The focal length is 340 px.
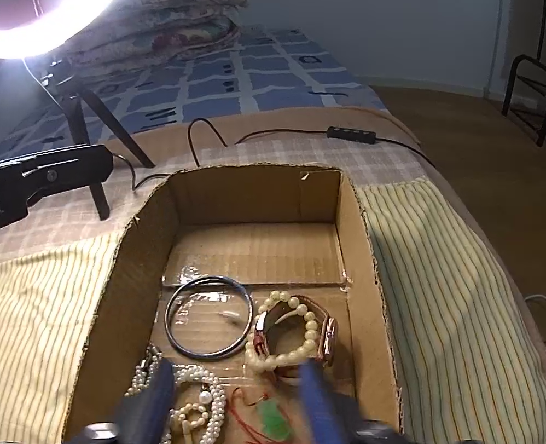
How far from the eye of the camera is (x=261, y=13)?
4.401ft

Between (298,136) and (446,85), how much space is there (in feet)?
5.299

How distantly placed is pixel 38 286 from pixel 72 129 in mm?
186

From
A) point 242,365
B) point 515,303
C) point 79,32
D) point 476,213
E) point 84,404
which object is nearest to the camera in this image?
point 84,404

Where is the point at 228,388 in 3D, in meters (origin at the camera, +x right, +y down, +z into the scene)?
(-0.029, 0.111, 0.204)

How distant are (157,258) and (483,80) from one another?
81.17 inches

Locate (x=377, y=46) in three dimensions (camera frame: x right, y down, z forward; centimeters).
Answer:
(53.4, -89.9, 148.1)

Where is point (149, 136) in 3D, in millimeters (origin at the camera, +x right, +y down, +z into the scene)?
(-196, -146, 516)

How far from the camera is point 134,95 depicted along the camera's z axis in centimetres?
76.1

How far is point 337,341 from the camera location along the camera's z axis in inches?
9.00

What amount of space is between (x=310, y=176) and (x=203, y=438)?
223 millimetres

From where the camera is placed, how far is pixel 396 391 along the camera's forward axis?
0.470 feet

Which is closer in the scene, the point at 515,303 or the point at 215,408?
the point at 215,408

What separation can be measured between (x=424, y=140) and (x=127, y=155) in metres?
1.085

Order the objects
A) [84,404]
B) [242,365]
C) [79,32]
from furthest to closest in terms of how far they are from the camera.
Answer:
[79,32] → [242,365] → [84,404]

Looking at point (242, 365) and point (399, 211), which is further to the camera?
point (399, 211)

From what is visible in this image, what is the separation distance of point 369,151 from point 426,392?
0.318 m

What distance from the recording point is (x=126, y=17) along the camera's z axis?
33.68 inches

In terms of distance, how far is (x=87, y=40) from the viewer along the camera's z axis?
2.853 feet

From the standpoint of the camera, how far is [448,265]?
27.7 centimetres

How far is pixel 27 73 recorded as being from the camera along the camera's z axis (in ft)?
2.893

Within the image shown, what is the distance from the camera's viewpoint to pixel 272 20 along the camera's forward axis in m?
1.368

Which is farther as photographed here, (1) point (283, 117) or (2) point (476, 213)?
(2) point (476, 213)
